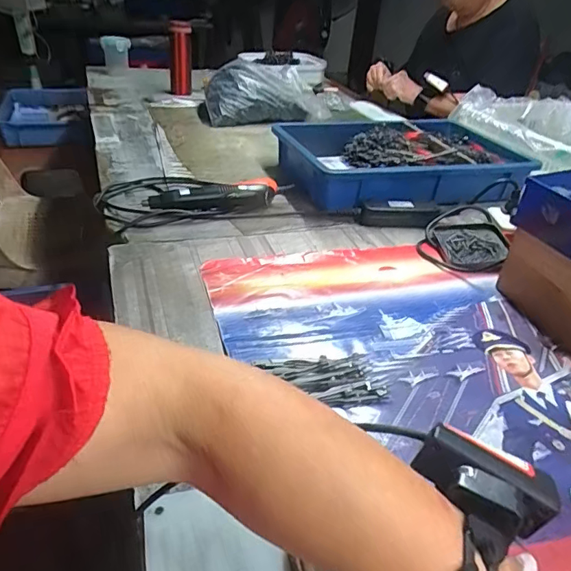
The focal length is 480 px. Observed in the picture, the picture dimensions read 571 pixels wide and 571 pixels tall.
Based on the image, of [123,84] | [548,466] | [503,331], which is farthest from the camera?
[123,84]

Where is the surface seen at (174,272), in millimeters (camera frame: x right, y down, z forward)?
(-141, -16, 613)

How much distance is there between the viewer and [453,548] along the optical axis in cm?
21.3

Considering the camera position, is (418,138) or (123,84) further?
(123,84)

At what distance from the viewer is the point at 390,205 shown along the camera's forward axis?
30.52 inches

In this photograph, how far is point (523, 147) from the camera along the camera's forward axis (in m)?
0.969

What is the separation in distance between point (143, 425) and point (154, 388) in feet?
0.057

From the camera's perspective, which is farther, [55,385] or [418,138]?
[418,138]

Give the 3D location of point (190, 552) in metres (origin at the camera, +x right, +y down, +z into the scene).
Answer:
(-0.063, 0.177, 0.321)

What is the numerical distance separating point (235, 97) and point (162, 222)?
580 millimetres

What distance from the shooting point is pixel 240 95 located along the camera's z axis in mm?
1170

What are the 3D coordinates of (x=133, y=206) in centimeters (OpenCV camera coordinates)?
(-23.4, -12.1, 74.2)

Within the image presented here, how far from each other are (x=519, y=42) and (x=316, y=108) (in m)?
0.565

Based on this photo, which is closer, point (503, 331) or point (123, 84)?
point (503, 331)

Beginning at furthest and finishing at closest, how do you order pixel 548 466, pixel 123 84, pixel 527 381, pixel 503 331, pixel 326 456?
pixel 123 84
pixel 503 331
pixel 527 381
pixel 548 466
pixel 326 456

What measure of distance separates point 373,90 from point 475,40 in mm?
293

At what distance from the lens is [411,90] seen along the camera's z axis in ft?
4.262

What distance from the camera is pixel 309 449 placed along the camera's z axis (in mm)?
220

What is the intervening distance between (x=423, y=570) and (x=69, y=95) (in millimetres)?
1920

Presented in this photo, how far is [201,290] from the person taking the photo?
58.6cm

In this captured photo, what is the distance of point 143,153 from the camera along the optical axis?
3.222 feet

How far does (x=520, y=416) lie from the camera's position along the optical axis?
463 millimetres

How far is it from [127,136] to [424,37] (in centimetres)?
93.6
